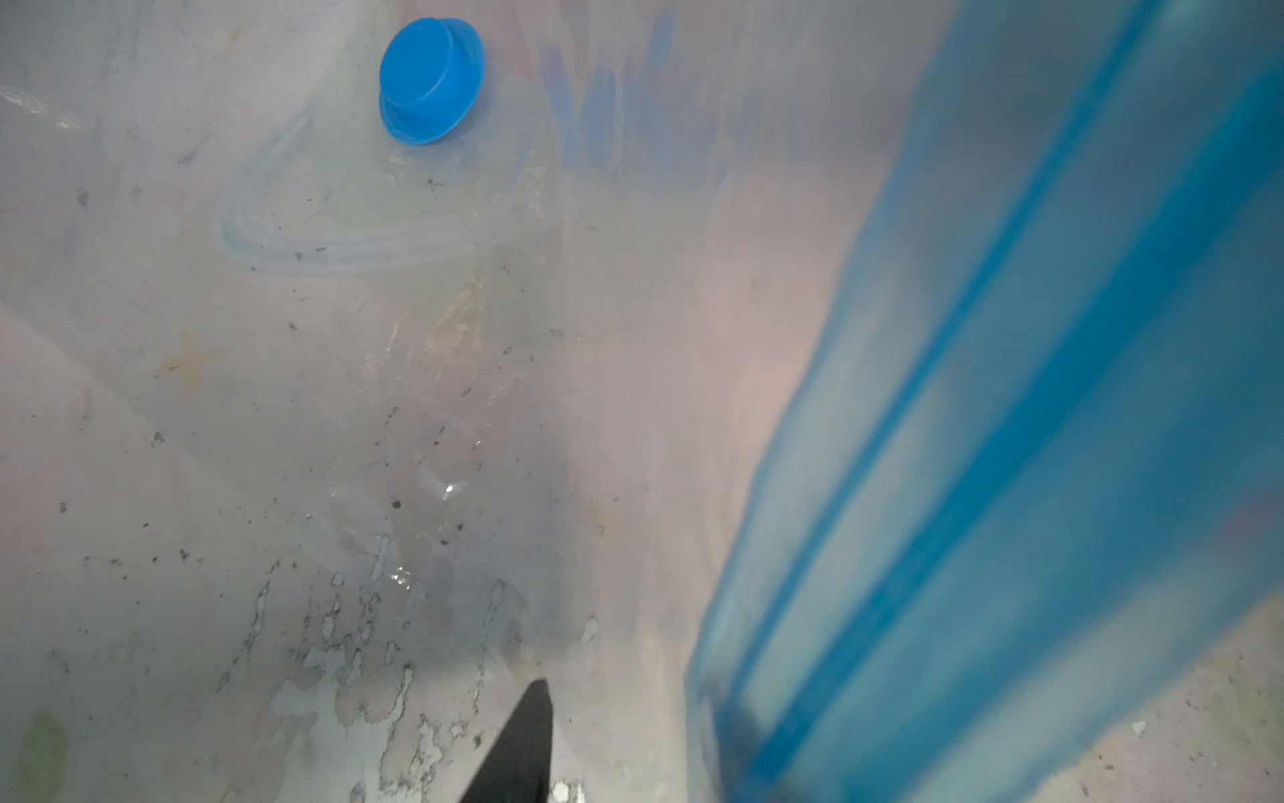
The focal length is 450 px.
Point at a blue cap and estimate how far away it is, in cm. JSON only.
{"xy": [435, 57], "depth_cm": 17.4}
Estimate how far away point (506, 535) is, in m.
0.170
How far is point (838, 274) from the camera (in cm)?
19.7
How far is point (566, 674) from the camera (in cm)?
16.3
